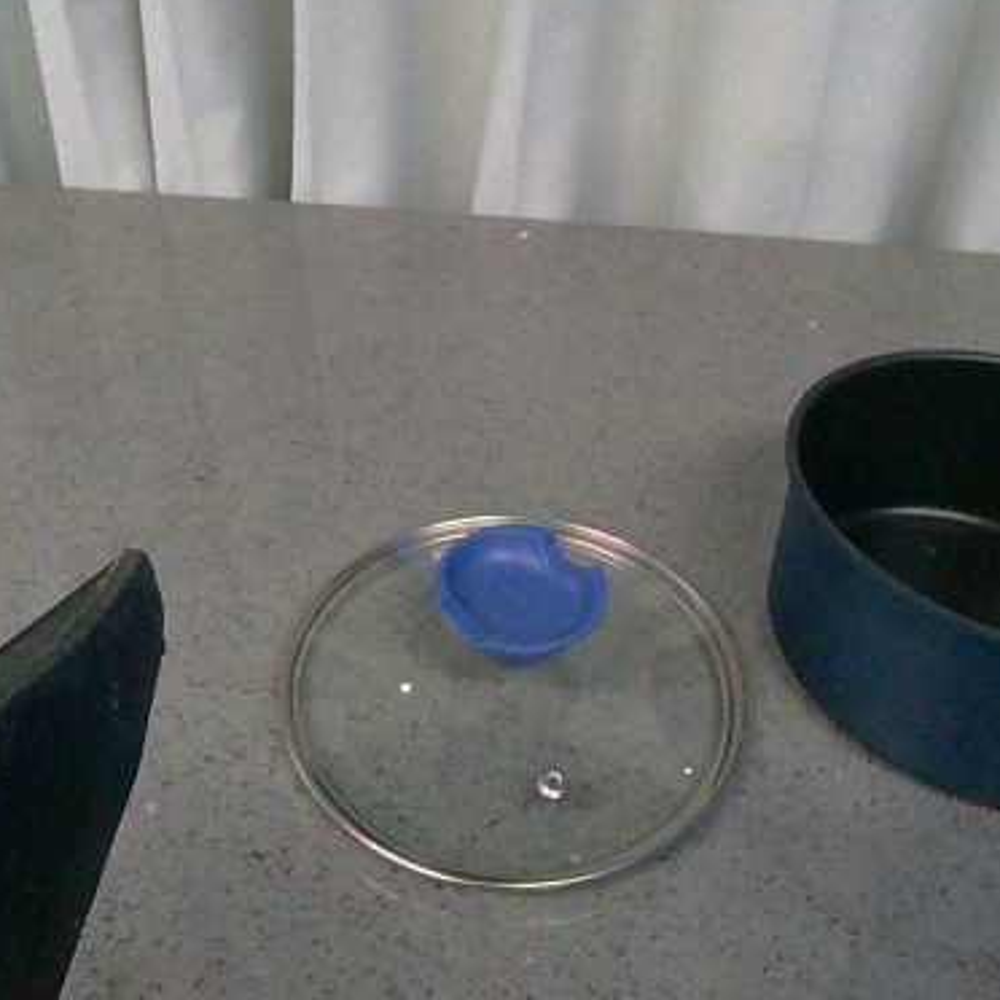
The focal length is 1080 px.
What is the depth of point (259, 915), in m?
0.322
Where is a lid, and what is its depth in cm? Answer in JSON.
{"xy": [517, 705], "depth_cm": 39.2}
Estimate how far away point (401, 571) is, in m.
0.451
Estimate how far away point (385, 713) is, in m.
0.388
